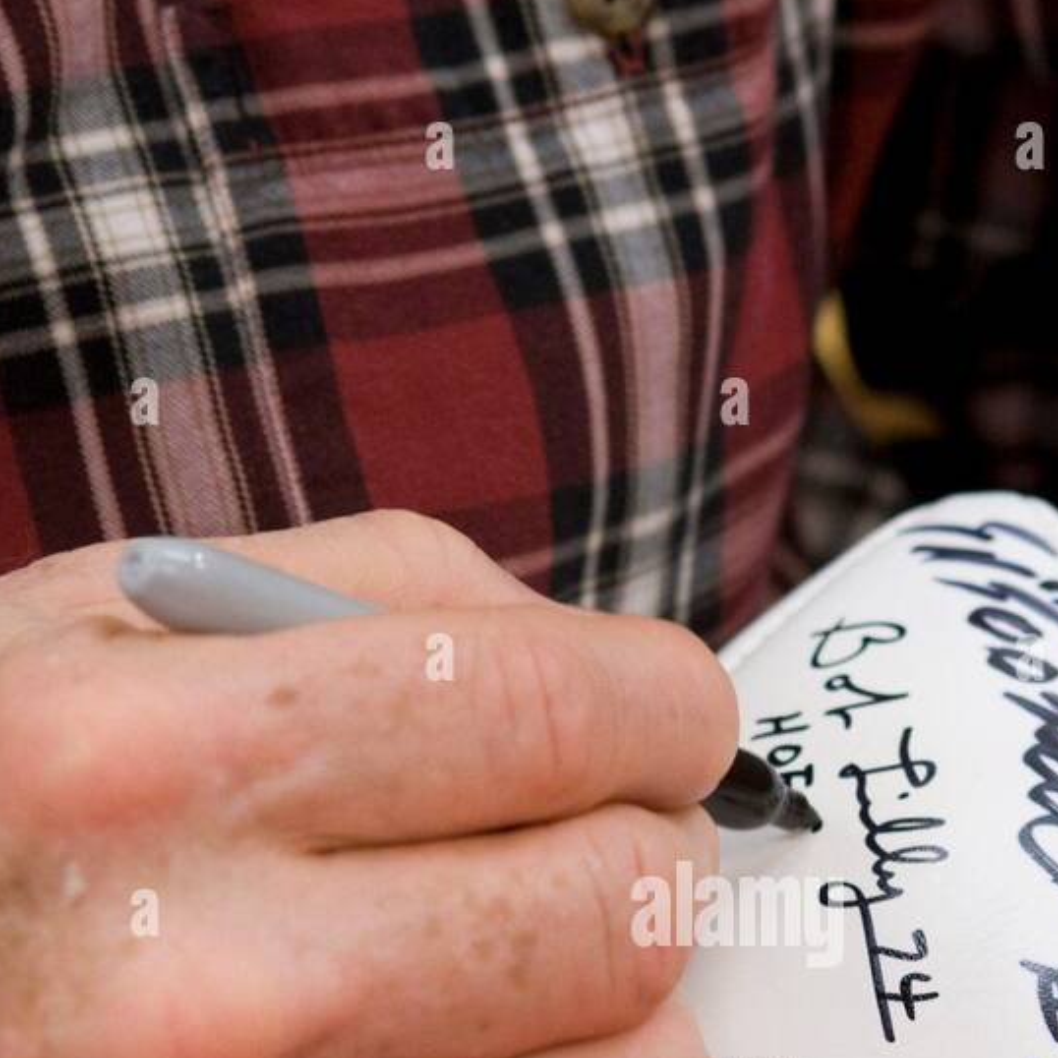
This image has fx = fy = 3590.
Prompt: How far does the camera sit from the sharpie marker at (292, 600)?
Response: About 0.510 m.

